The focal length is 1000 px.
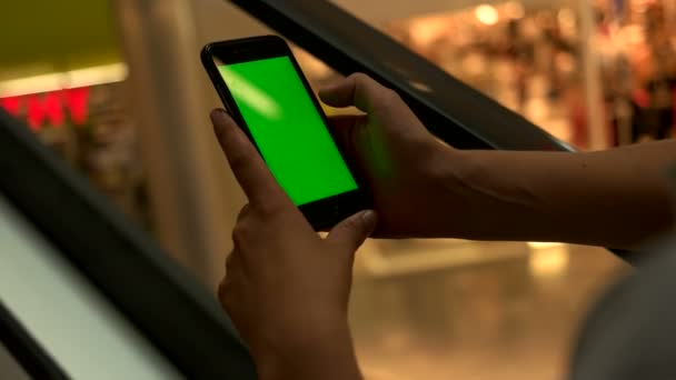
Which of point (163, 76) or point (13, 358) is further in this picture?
point (163, 76)

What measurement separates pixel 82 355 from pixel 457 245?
3473mm

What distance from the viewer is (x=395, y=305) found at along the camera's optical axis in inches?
168

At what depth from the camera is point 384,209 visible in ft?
3.12

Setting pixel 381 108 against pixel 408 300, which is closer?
pixel 381 108

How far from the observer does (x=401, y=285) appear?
4.43 m

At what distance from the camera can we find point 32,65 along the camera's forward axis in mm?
4324

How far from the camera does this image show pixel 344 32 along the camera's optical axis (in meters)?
1.04

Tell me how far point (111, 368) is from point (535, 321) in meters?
3.05

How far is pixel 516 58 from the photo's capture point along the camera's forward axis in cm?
427

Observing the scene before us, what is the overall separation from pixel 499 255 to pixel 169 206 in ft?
4.83

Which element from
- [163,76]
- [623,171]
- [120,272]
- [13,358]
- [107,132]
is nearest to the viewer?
[623,171]

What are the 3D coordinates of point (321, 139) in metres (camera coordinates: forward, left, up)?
(0.96, 0.02, 0.05)

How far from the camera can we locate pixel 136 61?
12.3 feet

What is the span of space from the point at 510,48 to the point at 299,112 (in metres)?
3.42

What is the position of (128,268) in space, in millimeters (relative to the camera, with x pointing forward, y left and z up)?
(1305, 272, -102)

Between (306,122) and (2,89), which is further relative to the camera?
(2,89)

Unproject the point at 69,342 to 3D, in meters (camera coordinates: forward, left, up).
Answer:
(1.09, 0.29, -0.17)

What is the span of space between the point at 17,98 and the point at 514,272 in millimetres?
2307

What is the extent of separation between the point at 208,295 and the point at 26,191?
30 centimetres

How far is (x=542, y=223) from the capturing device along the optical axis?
0.90 m

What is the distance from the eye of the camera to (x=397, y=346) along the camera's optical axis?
394cm

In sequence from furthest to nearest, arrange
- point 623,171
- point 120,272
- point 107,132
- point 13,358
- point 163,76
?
point 107,132 → point 163,76 → point 120,272 → point 13,358 → point 623,171
